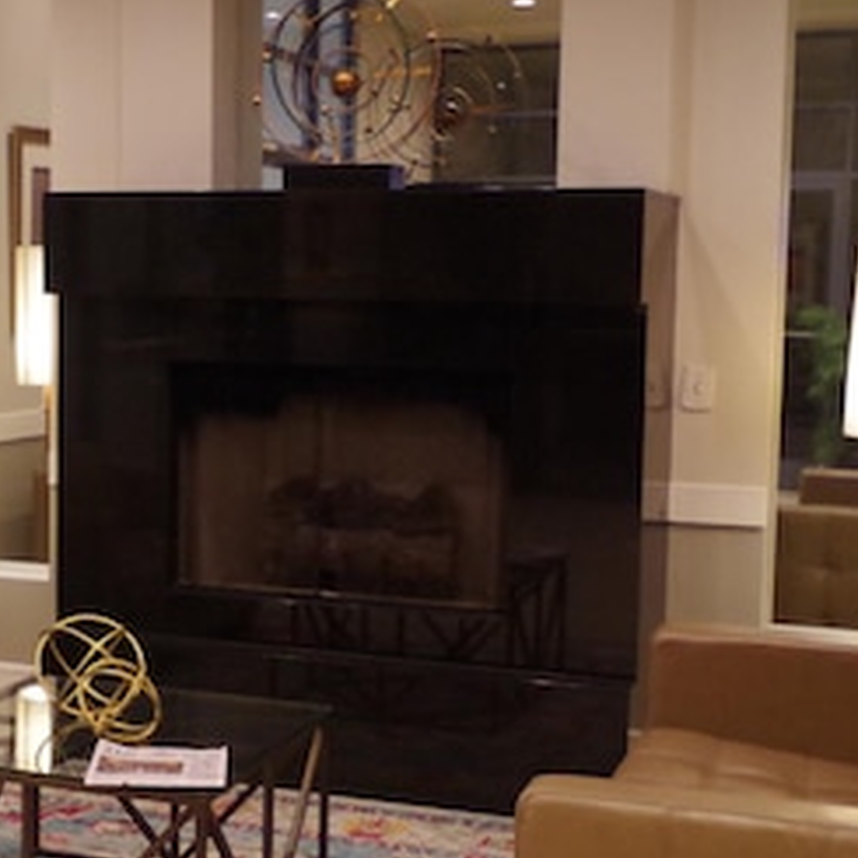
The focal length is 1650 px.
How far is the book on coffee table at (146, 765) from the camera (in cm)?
310.0
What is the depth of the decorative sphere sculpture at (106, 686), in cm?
348.6
